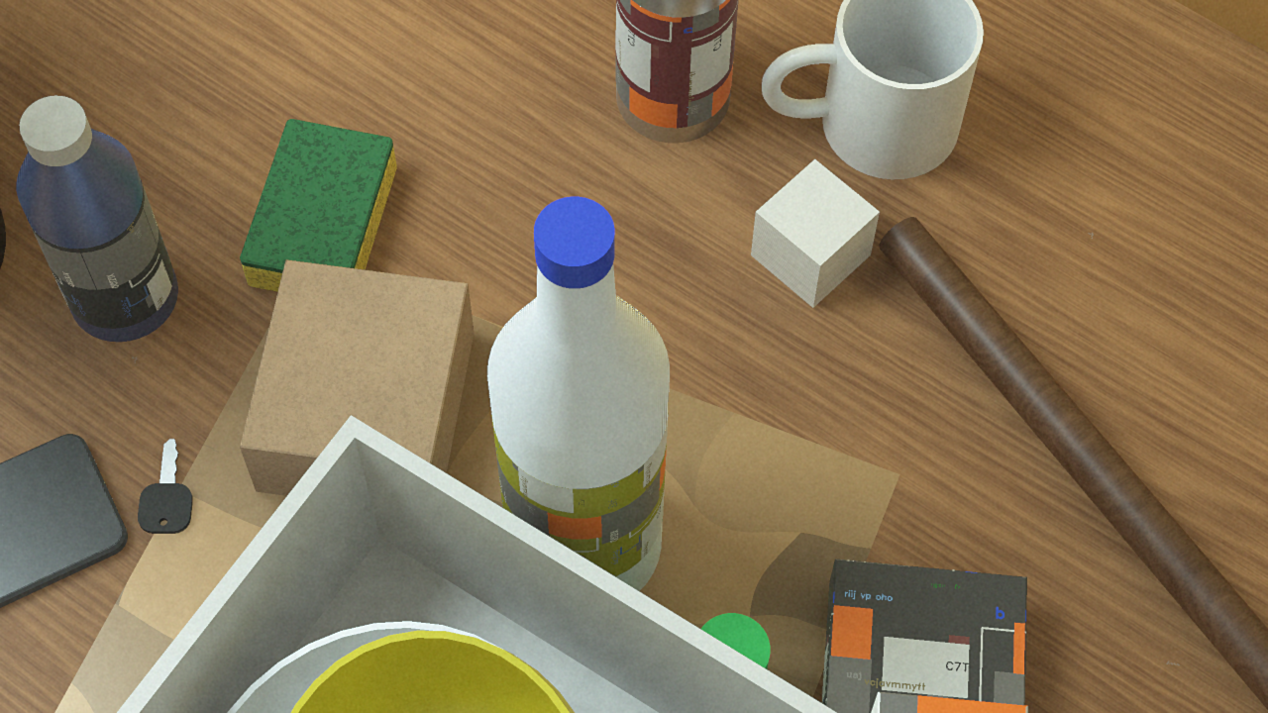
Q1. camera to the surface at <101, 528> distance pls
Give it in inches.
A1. I'd estimate 42.2in.

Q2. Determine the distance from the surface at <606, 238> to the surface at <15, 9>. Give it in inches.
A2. I get 21.7in.

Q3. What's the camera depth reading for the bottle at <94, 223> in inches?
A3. 40.4in, roughly.

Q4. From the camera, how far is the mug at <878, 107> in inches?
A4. The mug at <878, 107> sits about 44.1in away.

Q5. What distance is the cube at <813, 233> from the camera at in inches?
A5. Somewhere near 43.6in.

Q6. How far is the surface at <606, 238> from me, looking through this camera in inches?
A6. Roughly 31.9in from the viewpoint.

